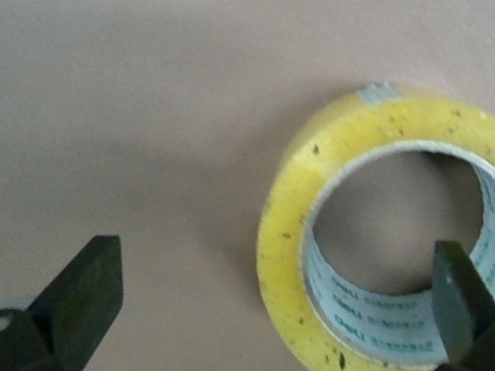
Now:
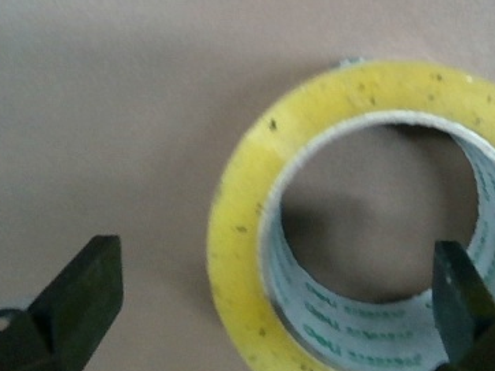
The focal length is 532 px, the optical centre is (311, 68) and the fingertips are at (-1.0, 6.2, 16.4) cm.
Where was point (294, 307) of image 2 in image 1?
[326, 299]
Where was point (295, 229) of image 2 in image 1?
[327, 232]
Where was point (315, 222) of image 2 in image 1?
[345, 228]
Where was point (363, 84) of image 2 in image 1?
[393, 117]
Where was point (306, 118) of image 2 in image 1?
[344, 144]
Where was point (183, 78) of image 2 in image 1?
[227, 95]
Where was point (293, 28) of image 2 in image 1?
[326, 54]
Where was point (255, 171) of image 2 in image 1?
[299, 188]
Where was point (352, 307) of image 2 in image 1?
[371, 298]
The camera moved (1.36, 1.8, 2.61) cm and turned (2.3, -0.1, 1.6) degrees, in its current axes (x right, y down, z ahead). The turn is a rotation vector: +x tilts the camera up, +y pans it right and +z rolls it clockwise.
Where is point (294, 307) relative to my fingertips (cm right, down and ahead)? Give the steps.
Match in image 1: (326, 299)
Lens distortion: small
Corrected for the turn = (326, 299) rotated by (-2.3, 0.1, -1.6) degrees = (334, 324)
Parallax in x = 334 − 294 = 40 px
Pixels from centre = 334 − 311 = 23 px
Depth = (focal length × move right − pixels from centre × move ahead) ÷ parallax = (532 × 1.36 − 23 × 2.61) ÷ 40 = (723.52 − 60.03) ÷ 40 = 663.49 ÷ 40 = 16.6 cm
Right of the camera = (x − centre x) × depth ÷ focal length = (294 − 311) × 16.6 ÷ 532 = -0.5 cm
Down from the camera = (y − centre y) × depth ÷ focal length = (307 − 68) × 16.6 ÷ 532 = 7.5 cm
Offset = (right, down, depth) − fingertips = (-0.5, 7.5, 16.6) − (-1.0, 6.2, 16.4) = (0.5, 1.3, 0.2) cm
Between the fingers? maybe
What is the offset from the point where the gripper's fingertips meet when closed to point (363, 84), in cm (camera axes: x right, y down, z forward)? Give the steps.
Match in image 1: (393, 117)
Lens distortion: small
Corrected for the turn = (393, 117) rotated by (-2.3, 0.1, -1.6) degrees = (396, 136)
Parallax in y = 136 − 84 = 52 px
Pixels from centre = 136 − 68 = 68 px
Depth = (focal length × move down − pixels from centre × move ahead) ÷ parallax = (532 × 1.8 − 68 × 2.61) ÷ 52 = (957.6 − 177.48) ÷ 52 = 780.12 ÷ 52 = 15.0 cm
Right of the camera = (x − centre x) × depth ÷ focal length = (363 − 311) × 15.0 ÷ 532 = 1.5 cm
Down from the camera = (y − centre y) × depth ÷ focal length = (84 − 68) × 15.0 ÷ 532 = 0.5 cm
Offset = (right, down, depth) − fingertips = (1.5, 0.5, 15.0) − (-1.0, 6.2, 16.4) = (2.5, -5.7, -1.4) cm
Between the fingers? no
